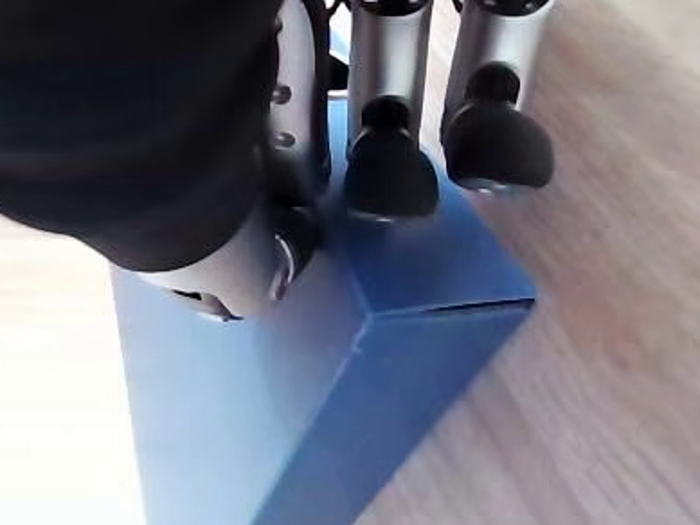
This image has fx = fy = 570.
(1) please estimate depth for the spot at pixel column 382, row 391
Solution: 5.1 inches
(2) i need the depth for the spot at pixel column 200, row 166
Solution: 2.7 inches
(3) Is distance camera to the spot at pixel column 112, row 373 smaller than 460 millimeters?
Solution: Yep
